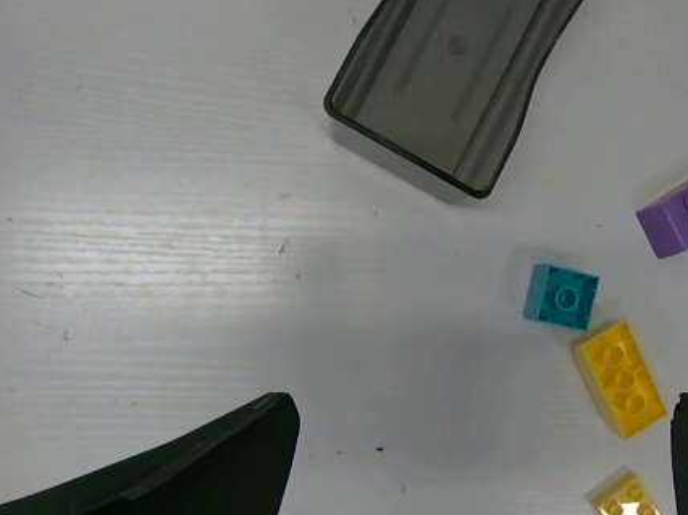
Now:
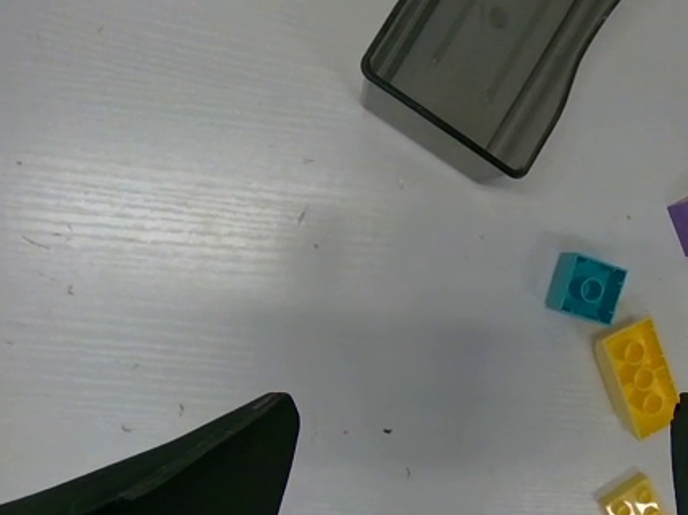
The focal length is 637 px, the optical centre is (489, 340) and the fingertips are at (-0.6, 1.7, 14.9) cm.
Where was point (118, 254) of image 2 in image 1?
[109, 298]
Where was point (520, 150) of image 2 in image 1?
[484, 172]
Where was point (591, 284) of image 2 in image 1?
[566, 292]
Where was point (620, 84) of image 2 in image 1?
[579, 99]
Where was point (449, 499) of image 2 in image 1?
[446, 510]
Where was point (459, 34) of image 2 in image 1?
[419, 65]
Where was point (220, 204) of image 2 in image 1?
[203, 243]
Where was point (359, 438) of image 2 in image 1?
[353, 457]
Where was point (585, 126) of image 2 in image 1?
[548, 142]
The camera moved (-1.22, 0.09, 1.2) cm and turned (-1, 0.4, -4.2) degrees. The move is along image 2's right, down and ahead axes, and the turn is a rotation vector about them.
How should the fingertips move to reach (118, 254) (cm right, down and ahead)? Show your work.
Match in image 1: (109, 298)
Lens distortion: small
Without the rotation = (109, 298) rotated by (1, -0.4, 4.2) degrees = (107, 259)
Disparity in x = 107 - 118 = -11 px
Pixels from centre = 107 - 489 = -382 px
Depth = (focal length · move right - pixels from centre · move ahead) / disparity = (637 · (-1.22) - (-382) · 1.2) / (-11) = (-777.14 - (-458.4)) / (-11) = -318.74 / (-11) = 29.0 cm
Right of the camera ≈ -17.1 cm
Down from the camera ≈ -4.0 cm
Offset = (right, down, depth) - fingertips = (-17.1, -4.0, 29.0) - (-0.6, 1.7, 14.9) = (-16.5, -5.7, 14.1) cm
Between the fingers? no
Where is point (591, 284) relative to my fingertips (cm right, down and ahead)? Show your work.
Match in image 1: (566, 292)
Lens distortion: small
Without the rotation = (566, 292) rotated by (1, -0.4, 4.2) degrees = (565, 286)
Disparity in x = 565 - 591 = -26 px
Pixels from centre = 565 - 489 = 76 px
Depth = (focal length · move right - pixels from centre · move ahead) / disparity = (637 · (-1.22) - 76 · 1.2) / (-26) = (-777.14 - 91.2) / (-26) = -868.34 / (-26) = 33.4 cm
Right of the camera = (x - centre x) · depth / focal length = (591 - 489) · 33.4 / 637 = 5.3 cm
Down from the camera = (y - centre y) · depth / focal length = (284 - 340) · 33.4 / 637 = -2.9 cm
Offset = (right, down, depth) - fingertips = (5.3, -2.9, 33.4) - (-0.6, 1.7, 14.9) = (5.9, -4.6, 18.5) cm
Between the fingers? no
